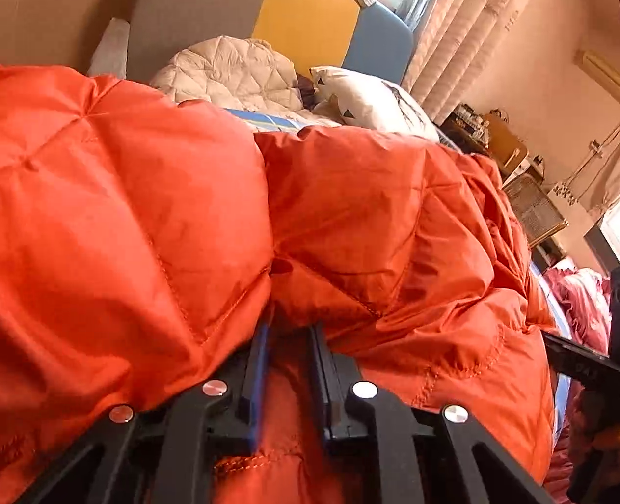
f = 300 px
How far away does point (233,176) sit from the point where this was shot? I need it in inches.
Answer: Its depth is about 3.8 inches.
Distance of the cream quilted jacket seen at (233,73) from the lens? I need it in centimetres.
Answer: It's roughly 67.4 centimetres from the lens.
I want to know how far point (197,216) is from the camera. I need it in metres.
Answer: It's about 0.083 metres away.
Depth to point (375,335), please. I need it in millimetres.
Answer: That's 106 millimetres.
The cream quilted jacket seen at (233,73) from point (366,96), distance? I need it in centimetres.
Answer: About 37.0 centimetres apart.
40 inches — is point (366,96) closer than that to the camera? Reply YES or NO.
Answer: YES
